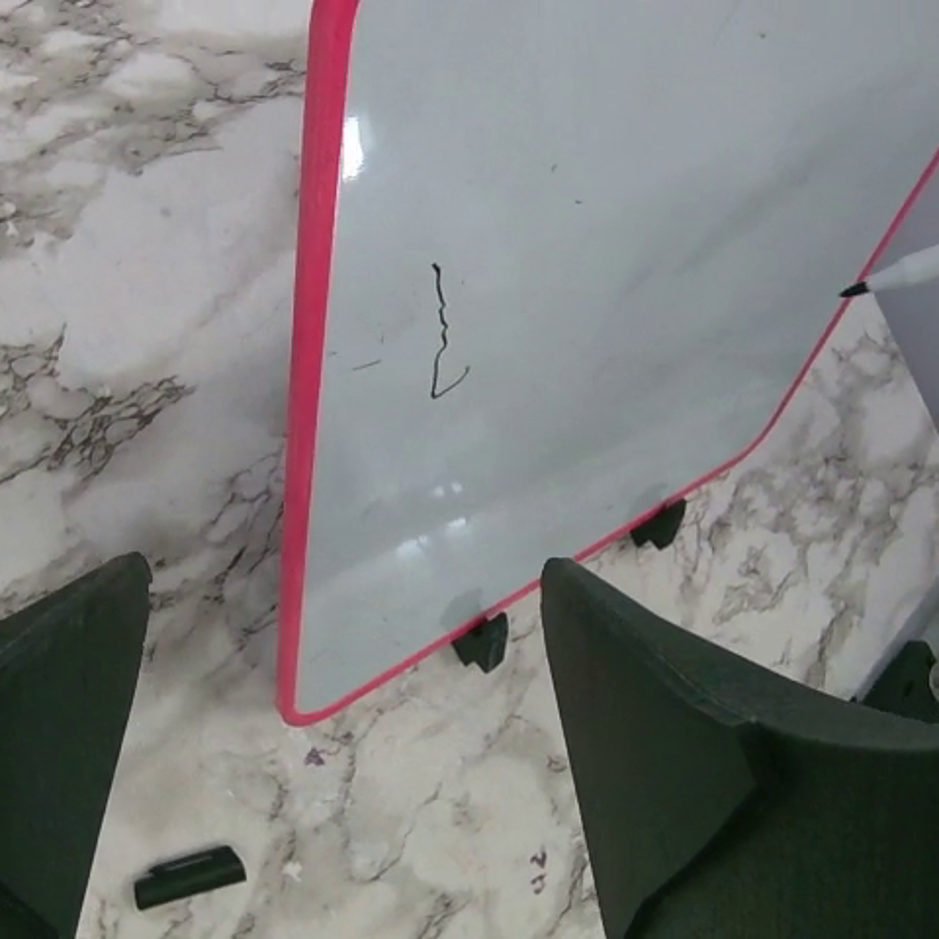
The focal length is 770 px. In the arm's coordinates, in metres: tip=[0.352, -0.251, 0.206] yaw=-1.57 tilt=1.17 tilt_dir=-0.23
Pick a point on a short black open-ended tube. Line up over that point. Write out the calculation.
Short black open-ended tube: pixel (204, 871)
Spot straight below the gripper: (144, 624)
Gap right in the image ≈ 0.028 m
Gap up in the image ≈ -0.095 m
Image right, in the arm's axes = (cos(yaw), sin(yaw)) = (cos(-1.57), sin(-1.57)) = (0.001, -1.000)
Image up, in the arm's axes = (-sin(yaw), cos(yaw)) = (1.000, 0.001)
Move = gap right × image right + gap up × image up = 0.028 × (0.001, -1.000) + (-0.095) × (1.000, 0.001) = (-0.095, -0.028) m
New position = tip + move = (0.352, -0.251) + (-0.095, -0.028) = (0.257, -0.279) m
Length of the move = √((-0.095)² + (-0.028)²) = 0.099 m
Lined up already (within 0.02 m)? 0.099 ≥ 0.02, so no
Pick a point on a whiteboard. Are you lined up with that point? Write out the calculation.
Whiteboard: pixel (591, 216)
Spot straight below the gripper: (144, 624)
Gap right in the image ≈ 0.073 m
Gap up in the image ≈ 0.101 m
Image right, in the arm's axes = (cos(yaw), sin(yaw)) = (cos(-1.57), sin(-1.57)) = (0.001, -1.000)
Image up, in the arm's axes = (-sin(yaw), cos(yaw)) = (1.000, 0.001)
Move = gap right × image right + gap up × image up = 0.073 × (0.001, -1.000) + 0.101 × (1.000, 0.001) = (0.101, -0.073) m
New position = tip + move = (0.352, -0.251) + (0.101, -0.073) = (0.453, -0.324) m
Length of the move = √(0.101² + (-0.073)²) = 0.125 m
Lined up (within 0.02 m)? 0.125 ≥ 0.02, so no
